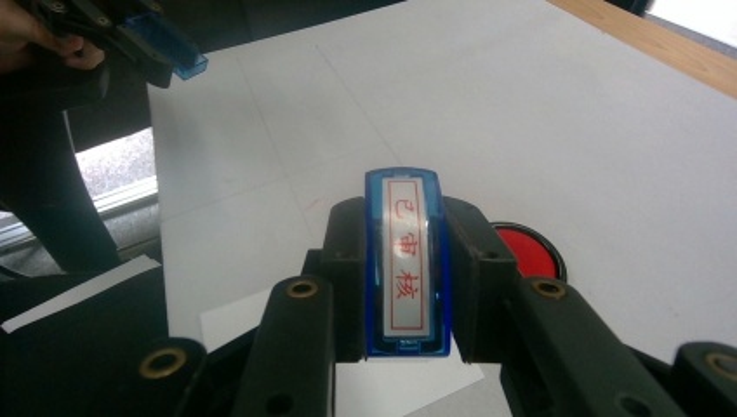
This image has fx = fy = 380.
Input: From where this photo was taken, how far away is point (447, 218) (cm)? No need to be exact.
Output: 9 cm
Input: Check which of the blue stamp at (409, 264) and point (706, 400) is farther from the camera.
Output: the blue stamp at (409, 264)
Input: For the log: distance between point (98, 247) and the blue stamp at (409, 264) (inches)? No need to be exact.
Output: 20 in
